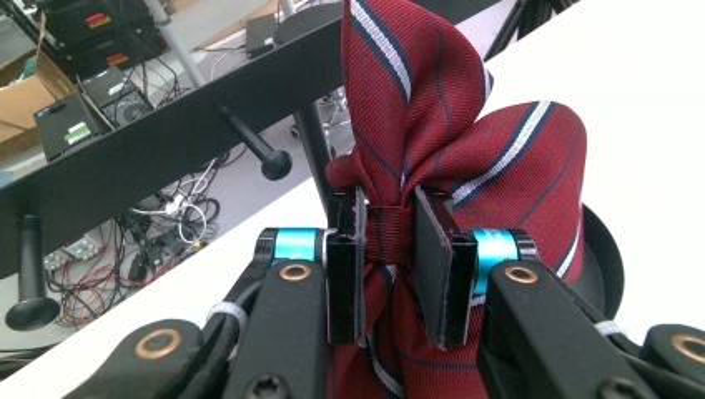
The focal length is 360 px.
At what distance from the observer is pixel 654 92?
1.125 ft

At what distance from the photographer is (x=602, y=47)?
0.404 meters

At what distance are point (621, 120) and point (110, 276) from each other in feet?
4.579

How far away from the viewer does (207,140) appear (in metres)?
0.125

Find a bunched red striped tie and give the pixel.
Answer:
(449,167)

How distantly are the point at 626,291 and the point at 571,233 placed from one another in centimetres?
16.7

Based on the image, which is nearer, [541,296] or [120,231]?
[541,296]

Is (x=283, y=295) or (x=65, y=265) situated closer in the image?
(x=283, y=295)

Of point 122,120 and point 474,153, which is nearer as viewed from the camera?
point 474,153

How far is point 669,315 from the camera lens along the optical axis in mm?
220

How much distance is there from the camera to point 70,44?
200.1cm

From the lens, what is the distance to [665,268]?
9.38 inches

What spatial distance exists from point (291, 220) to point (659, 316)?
0.937ft

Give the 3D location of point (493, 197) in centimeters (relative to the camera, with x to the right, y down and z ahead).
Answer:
(4.3, -0.1, 11.0)

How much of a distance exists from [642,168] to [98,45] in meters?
2.612

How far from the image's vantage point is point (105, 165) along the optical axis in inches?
4.34

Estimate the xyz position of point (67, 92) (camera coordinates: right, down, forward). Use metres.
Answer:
(-1.514, -0.570, 1.898)

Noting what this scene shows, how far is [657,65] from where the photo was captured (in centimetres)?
36.6
